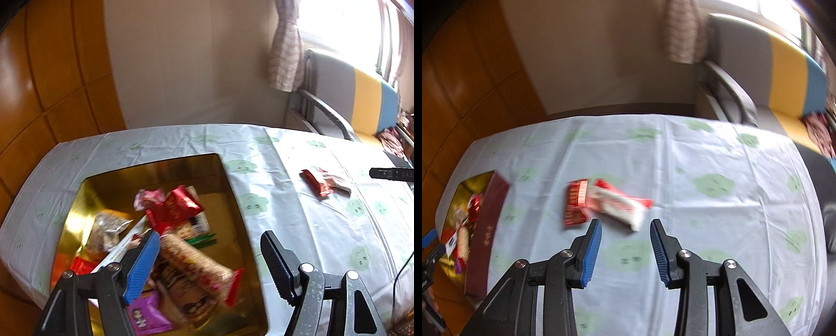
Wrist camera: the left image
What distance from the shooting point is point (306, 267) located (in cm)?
6.3

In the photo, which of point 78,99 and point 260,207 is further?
point 78,99

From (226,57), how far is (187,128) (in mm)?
933

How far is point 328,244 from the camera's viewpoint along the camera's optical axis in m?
0.196

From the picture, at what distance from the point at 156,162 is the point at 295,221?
0.830 feet

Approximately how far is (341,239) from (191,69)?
1316 mm

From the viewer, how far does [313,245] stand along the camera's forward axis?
0.657ft

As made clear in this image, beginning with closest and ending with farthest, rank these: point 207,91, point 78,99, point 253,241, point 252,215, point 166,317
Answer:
point 166,317
point 253,241
point 252,215
point 78,99
point 207,91

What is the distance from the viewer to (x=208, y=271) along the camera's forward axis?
0.139 metres

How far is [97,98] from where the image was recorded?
973 mm

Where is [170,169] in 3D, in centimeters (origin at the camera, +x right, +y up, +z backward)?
(-6.6, -0.1, -30.4)

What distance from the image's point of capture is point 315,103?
0.833m

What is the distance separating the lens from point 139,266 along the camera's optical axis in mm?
73

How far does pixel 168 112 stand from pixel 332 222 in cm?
139.2

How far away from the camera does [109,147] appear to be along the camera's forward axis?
44.9 centimetres

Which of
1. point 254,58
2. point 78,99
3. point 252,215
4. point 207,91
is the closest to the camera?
point 252,215

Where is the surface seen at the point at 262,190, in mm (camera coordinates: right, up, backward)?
(98, -39, -290)

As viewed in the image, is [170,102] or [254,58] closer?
[254,58]

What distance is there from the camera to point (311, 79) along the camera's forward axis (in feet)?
2.938

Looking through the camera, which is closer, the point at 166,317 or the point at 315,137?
the point at 166,317

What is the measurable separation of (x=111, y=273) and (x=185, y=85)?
4.463ft

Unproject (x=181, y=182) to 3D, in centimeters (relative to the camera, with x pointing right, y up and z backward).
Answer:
(-4.8, -2.7, -31.7)

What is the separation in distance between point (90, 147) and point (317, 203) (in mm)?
639
